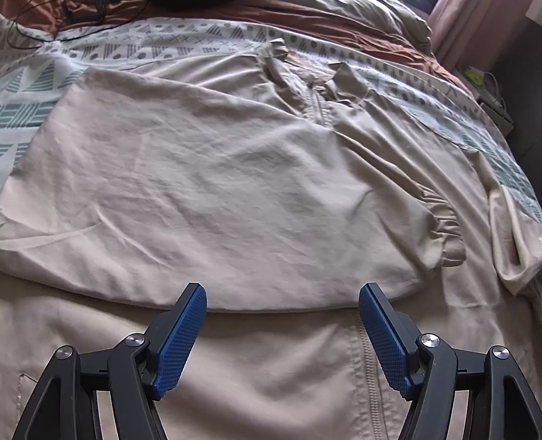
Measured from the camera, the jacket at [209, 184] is 22.2 cm away.
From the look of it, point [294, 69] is 37.1 cm from the camera.
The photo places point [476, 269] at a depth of 24.2 cm.
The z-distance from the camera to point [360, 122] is 33.0 cm.
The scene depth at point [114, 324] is 13.8 cm.
